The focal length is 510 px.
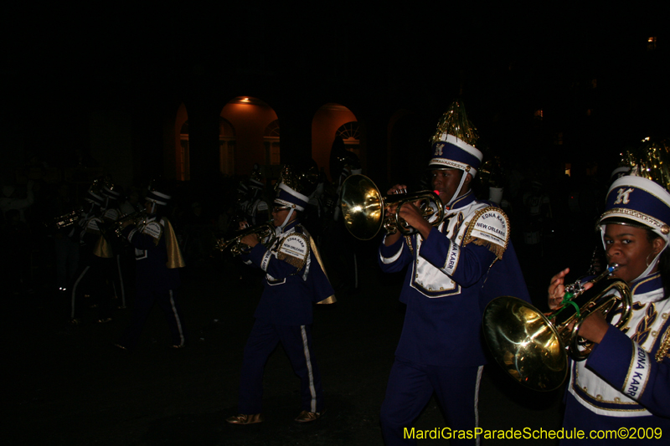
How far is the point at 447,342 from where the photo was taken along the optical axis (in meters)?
2.82

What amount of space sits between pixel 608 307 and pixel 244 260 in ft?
10.3

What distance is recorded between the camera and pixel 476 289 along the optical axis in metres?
2.93

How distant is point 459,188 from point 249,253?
1.87m

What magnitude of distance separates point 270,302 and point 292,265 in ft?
1.19

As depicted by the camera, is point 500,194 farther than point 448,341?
Yes

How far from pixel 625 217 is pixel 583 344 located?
0.50 metres

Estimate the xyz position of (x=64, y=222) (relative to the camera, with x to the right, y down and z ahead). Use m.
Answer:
(-4.38, -0.01, 8.28)

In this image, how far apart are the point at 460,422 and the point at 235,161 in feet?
68.2

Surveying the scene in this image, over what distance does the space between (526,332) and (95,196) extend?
7278 millimetres

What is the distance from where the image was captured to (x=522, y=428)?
13.8 feet

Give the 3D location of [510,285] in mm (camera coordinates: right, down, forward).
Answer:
(1004, 359, 2920)

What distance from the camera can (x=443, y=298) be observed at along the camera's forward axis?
289 centimetres

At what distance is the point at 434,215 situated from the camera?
3.07m

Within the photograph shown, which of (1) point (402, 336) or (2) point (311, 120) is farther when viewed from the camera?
(2) point (311, 120)

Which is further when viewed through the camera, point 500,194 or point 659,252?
point 500,194

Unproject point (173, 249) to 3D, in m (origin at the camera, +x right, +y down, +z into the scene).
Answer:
(-1.90, 0.32, 6.01)

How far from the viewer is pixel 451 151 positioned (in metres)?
3.12

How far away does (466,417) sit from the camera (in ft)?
9.26

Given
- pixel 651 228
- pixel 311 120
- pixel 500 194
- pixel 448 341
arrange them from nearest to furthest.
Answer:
pixel 651 228 < pixel 448 341 < pixel 500 194 < pixel 311 120

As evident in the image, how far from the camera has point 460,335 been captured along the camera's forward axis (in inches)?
111

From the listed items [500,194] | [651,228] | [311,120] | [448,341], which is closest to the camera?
[651,228]

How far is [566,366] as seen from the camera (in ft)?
5.58
